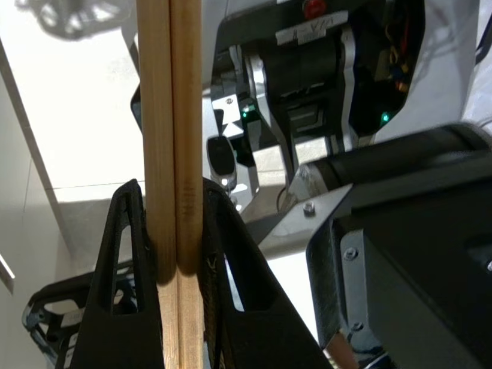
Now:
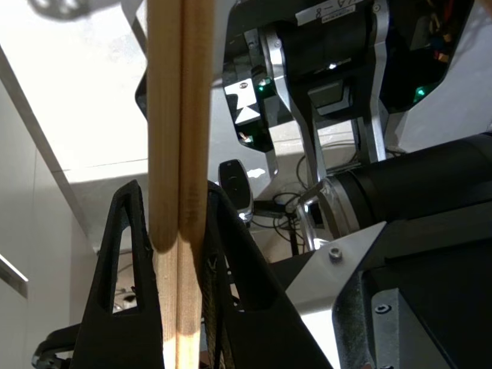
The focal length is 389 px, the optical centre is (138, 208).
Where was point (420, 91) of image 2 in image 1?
[384, 116]
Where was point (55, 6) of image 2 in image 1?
[61, 26]
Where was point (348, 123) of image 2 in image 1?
[322, 141]
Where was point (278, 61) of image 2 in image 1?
[260, 80]
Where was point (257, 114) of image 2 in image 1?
[241, 130]
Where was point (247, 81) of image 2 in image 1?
[232, 97]
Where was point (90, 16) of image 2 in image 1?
[92, 37]
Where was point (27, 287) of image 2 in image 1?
[13, 285]
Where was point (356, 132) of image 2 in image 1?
[329, 148]
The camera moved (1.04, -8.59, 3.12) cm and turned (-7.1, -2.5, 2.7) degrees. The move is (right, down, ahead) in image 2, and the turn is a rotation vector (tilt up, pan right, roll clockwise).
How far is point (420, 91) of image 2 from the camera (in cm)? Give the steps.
Match in image 1: (384, 116)
Lens distortion: too large to triangulate
Estimated depth ≈ 64.8 cm
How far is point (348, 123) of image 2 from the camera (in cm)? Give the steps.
Match in image 1: (322, 141)
Lens distortion: small
Corrected for the turn = (322, 141) rotated by (7.1, 2.5, -2.7) degrees = (345, 78)
Parallax in y = 78 - 123 = -45 px
Pixels from centre = 78 - 208 = -130 px
Depth = (focal length * move down - pixels from centre * move ahead) / parallax = (389 * (-8.59) - (-130) * 3.12) / (-45) = (-3341.51 - (-405.6)) / (-45) = -2935.91 / (-45) = 65.2 cm
